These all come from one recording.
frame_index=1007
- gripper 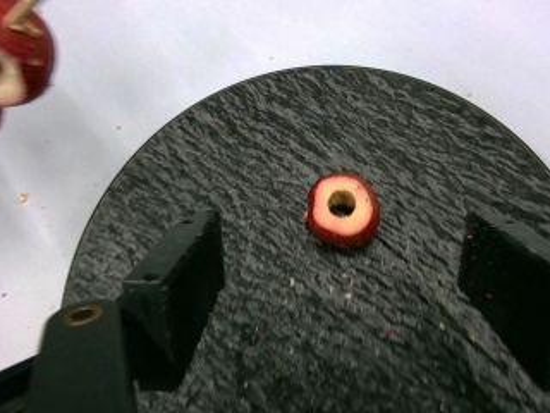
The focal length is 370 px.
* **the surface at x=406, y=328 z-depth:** 143 mm.
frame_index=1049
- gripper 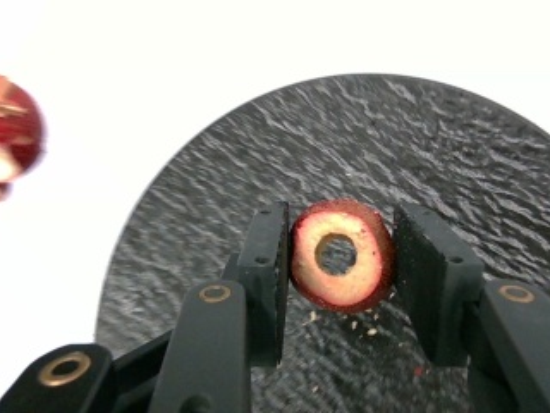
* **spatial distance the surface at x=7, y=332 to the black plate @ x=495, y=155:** 254 mm.
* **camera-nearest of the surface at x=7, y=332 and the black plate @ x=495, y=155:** The black plate @ x=495, y=155.
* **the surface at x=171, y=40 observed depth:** 222 mm.
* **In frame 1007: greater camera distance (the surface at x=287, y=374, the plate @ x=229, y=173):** The plate @ x=229, y=173.
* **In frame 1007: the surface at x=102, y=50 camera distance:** 236 mm.
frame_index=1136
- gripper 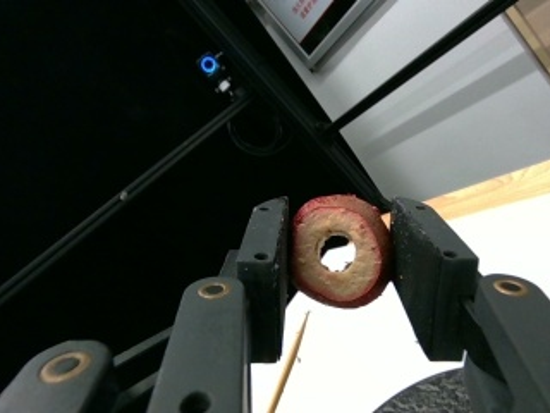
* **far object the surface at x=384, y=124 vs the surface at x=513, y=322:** The surface at x=384, y=124.
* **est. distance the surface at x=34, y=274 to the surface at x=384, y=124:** 1397 mm.
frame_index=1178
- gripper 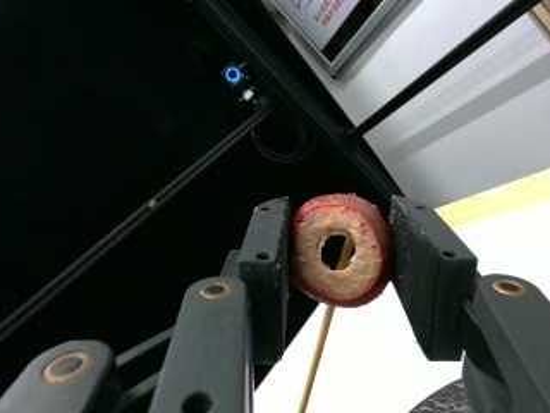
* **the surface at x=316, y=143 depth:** 1599 mm.
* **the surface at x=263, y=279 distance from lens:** 73 mm.
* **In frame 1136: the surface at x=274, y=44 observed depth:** 1516 mm.
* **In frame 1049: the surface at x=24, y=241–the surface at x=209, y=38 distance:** 155 mm.
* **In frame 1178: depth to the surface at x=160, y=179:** 1385 mm.
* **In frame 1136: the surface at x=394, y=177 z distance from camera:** 1762 mm.
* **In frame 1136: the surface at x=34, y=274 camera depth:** 1166 mm.
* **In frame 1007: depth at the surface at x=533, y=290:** 70 mm.
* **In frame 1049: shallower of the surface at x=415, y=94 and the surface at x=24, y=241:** The surface at x=415, y=94.
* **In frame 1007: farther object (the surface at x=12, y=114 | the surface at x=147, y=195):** The surface at x=12, y=114.
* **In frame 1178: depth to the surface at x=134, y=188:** 1346 mm.
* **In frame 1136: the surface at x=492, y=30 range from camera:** 1135 mm.
